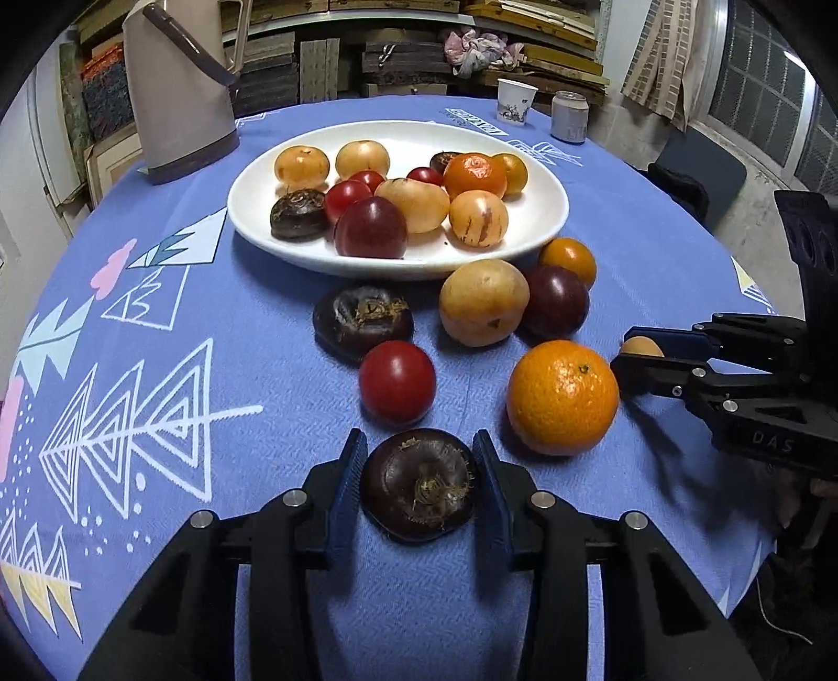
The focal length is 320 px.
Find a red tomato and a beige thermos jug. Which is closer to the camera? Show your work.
Red tomato: at (397, 376), depth ≈ 11.7 cm
Beige thermos jug: at (190, 143), depth ≈ 27.8 cm
Compare the depths: 11.7 < 27.8
Answer: red tomato
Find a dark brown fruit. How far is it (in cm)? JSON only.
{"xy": [417, 479], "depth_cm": 9.7}
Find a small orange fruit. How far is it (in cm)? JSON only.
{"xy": [563, 393], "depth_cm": 10.5}
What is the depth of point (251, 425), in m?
0.127
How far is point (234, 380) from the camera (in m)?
0.139
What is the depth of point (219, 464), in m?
0.114
